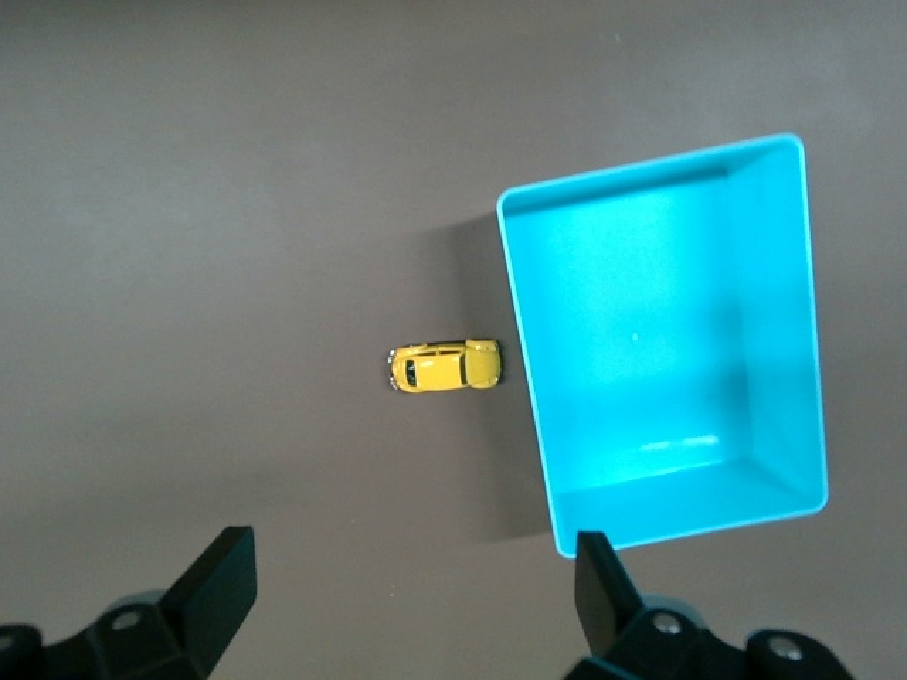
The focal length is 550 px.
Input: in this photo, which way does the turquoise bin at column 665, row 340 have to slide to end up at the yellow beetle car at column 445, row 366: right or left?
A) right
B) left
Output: B) left
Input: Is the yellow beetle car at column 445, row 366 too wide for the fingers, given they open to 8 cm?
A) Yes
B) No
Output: B) No
